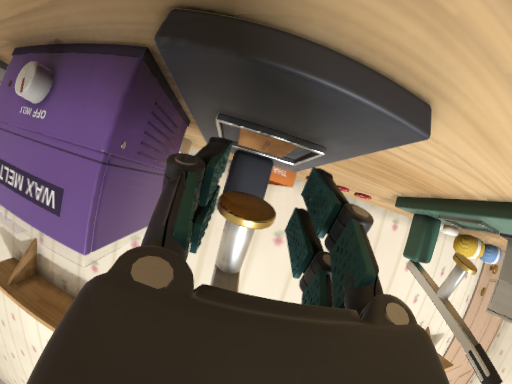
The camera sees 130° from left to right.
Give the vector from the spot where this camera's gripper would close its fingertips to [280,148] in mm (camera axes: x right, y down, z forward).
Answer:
(17, -42, 54)

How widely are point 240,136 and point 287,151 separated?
41 mm

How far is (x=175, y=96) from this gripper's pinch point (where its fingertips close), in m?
0.131

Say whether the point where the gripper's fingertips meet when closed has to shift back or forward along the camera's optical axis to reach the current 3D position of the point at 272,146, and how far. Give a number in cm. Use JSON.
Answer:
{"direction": "forward", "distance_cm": 5.5}

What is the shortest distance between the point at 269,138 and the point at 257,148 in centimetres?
4.8

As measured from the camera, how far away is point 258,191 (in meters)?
0.264

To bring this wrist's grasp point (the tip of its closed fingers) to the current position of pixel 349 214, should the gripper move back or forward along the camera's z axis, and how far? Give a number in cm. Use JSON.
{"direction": "back", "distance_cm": 4.0}

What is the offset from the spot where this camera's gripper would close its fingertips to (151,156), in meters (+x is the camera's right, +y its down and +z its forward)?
(-0.090, -0.036, 0.045)

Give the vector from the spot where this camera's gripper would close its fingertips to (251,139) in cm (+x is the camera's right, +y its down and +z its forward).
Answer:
(-0.6, -4.9, 5.2)

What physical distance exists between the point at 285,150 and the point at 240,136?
0.039m

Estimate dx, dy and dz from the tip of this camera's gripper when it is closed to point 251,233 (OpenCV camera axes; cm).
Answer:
(-0.6, 2.7, 4.9)

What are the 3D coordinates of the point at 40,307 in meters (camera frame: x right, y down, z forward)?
(-0.630, 0.338, 0.382)

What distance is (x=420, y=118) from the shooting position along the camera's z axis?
80 millimetres

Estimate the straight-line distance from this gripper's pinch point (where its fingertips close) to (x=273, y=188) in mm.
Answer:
463

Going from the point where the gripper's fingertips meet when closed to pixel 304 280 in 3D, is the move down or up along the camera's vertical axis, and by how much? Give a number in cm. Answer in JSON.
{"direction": "down", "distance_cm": 4.0}

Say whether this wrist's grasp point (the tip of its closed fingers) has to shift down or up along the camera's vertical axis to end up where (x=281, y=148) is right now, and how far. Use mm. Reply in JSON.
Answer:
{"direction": "up", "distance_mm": 42}

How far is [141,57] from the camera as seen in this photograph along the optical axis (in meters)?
0.104

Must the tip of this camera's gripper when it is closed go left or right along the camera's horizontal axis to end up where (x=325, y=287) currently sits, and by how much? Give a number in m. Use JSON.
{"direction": "right", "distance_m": 0.028}

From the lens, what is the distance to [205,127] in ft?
0.647

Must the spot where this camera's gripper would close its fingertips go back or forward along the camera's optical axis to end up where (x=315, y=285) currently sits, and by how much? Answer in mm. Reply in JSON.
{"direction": "back", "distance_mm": 36}
